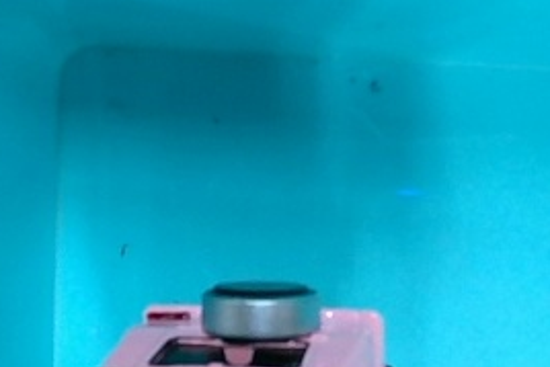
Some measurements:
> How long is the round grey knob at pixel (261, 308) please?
~0.02 m
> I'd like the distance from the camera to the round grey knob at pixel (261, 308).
~0.14 m
